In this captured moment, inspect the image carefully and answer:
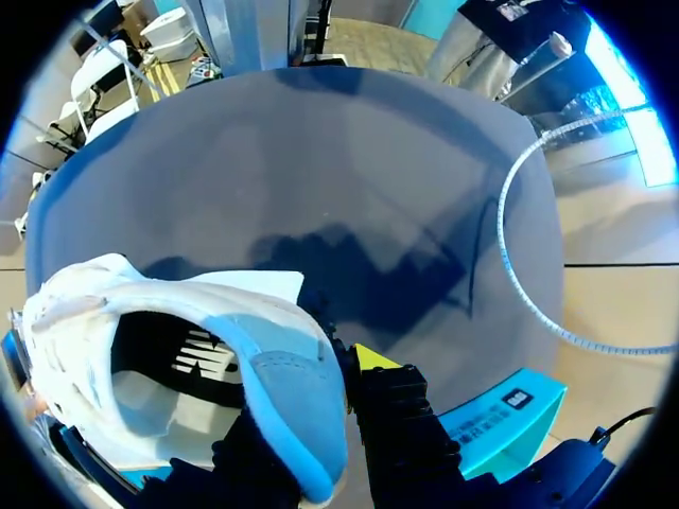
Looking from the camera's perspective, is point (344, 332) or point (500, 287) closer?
point (344, 332)

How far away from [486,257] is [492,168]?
180mm

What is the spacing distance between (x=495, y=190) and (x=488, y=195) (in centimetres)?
3.0

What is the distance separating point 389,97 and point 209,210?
334 millimetres

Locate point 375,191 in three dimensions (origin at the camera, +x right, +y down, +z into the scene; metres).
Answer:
(0.050, -0.091, 0.289)

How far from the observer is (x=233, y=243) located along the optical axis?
0.259 meters

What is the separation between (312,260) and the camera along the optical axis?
27.4cm

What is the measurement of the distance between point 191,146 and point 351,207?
0.256 metres

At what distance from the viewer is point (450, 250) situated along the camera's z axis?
1.007 feet

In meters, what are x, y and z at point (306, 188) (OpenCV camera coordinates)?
(-0.040, -0.091, 0.275)

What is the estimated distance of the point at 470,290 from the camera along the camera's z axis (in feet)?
1.026

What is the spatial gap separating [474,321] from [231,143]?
46.5 cm

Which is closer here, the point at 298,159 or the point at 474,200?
the point at 298,159

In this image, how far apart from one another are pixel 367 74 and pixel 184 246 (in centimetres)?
40.4

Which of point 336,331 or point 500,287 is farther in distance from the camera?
point 500,287

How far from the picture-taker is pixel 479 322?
1.036 ft

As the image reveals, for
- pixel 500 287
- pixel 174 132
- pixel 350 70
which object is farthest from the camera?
pixel 500 287

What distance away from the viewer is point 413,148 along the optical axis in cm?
30.2

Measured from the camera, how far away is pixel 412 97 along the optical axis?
306mm

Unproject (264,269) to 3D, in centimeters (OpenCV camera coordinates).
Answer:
(-8.9, 1.3, 26.4)

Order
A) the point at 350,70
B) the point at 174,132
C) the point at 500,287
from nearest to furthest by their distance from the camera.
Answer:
1. the point at 174,132
2. the point at 350,70
3. the point at 500,287

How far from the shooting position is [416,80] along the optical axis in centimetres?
31.0

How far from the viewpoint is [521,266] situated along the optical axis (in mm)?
339
